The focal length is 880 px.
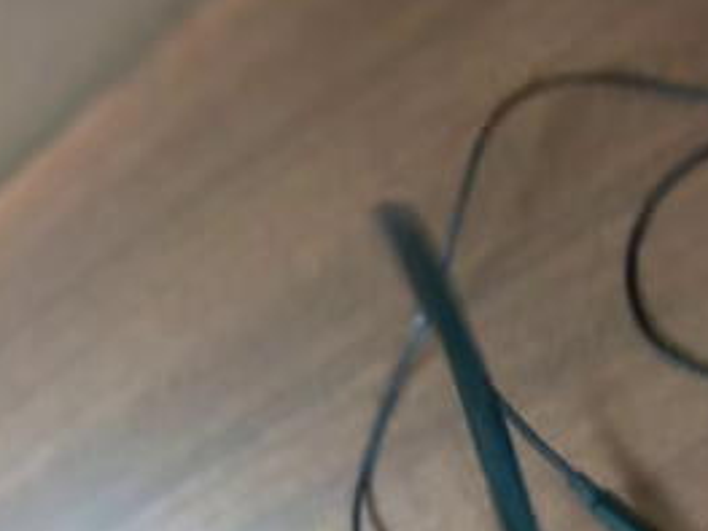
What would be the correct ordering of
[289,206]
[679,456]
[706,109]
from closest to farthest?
[679,456] < [706,109] < [289,206]

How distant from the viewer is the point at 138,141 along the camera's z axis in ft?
1.60

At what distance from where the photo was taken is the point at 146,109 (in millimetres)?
493

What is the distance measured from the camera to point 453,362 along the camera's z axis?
366 mm

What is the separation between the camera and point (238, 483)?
395 millimetres

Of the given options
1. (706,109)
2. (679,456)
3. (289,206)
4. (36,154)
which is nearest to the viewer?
(679,456)

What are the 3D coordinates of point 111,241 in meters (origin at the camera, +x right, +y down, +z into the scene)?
(-0.133, -0.013, 0.477)

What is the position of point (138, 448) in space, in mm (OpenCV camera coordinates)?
(-108, 92, 426)

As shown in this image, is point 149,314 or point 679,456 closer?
point 679,456

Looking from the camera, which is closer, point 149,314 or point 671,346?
point 671,346

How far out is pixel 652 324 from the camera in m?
0.34

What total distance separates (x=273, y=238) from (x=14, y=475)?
197 mm

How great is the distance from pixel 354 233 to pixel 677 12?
160mm

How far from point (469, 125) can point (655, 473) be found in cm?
16.8

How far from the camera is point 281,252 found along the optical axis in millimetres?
423

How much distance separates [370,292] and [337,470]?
80 mm

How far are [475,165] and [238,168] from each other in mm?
127

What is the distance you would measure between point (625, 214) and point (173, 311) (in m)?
0.22

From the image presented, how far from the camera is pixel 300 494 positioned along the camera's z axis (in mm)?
380

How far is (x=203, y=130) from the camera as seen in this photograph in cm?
46.9

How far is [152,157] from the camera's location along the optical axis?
480 millimetres

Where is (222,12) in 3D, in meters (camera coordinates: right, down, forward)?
(-0.073, -0.137, 0.488)

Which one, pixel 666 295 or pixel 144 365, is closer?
pixel 666 295
